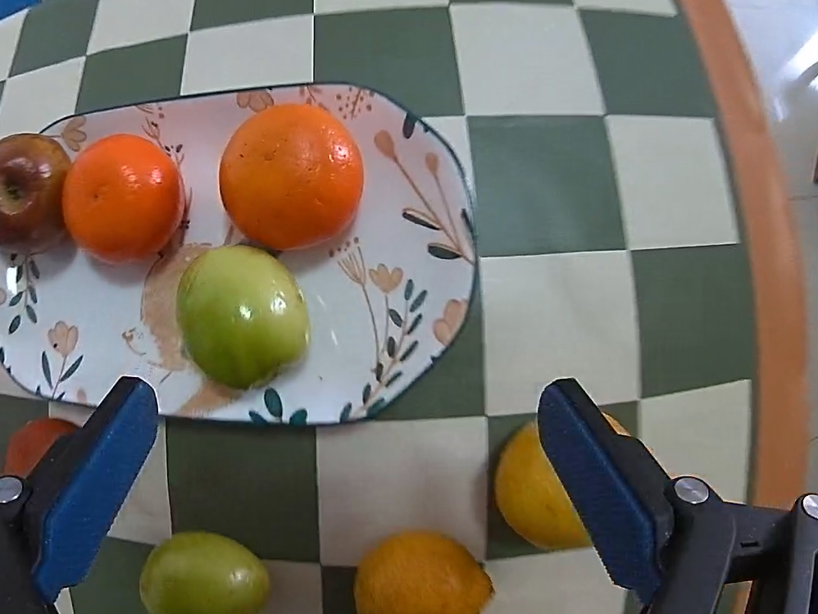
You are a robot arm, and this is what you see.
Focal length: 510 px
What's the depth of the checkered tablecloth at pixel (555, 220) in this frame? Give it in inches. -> About 9.5 in from the camera.
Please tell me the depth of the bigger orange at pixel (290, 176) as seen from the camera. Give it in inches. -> 7.9 in.
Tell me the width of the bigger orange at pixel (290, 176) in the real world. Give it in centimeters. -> It measures about 6.3 cm.
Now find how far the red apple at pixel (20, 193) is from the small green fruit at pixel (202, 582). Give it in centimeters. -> I'd say 20.4 cm.
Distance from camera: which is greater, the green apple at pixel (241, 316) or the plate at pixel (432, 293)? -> I'd go with the plate.
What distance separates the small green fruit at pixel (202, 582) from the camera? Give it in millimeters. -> Somewhere near 181 mm.
